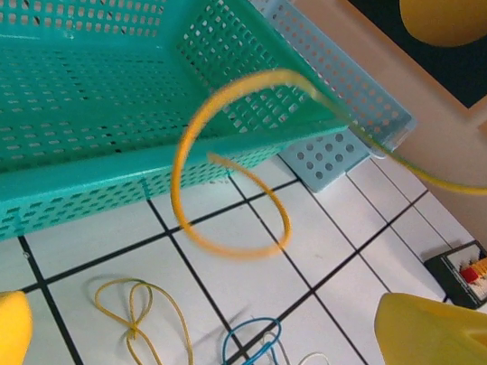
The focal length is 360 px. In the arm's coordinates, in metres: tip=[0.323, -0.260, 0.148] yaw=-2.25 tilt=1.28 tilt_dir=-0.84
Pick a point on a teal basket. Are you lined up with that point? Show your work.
Teal basket: pixel (46, 198)
Where the gripper would land if it went straight down: below the picture
Error right in the picture ≈ -0.047 m
Error up in the picture ≈ 0.046 m
Picture right, in the arm's axes = (cos(yaw), sin(yaw)) = (cos(-2.25), sin(-2.25)) = (-0.628, -0.778)
Picture up, in the arm's axes = (-sin(yaw), cos(yaw)) = (0.778, -0.628)
Move = error right * picture right + error up * picture up = -0.047 * (-0.628, -0.778) + 0.046 * (0.778, -0.628) = (0.065, 0.008) m
New position = tip + move = (0.323, -0.260) + (0.065, 0.008) = (0.388, -0.252) m
Length of the move = sqrt(0.065^2 + 0.008^2) = 0.065 m
Lined up (within 0.02 m)? 0.065 >= 0.02, so no
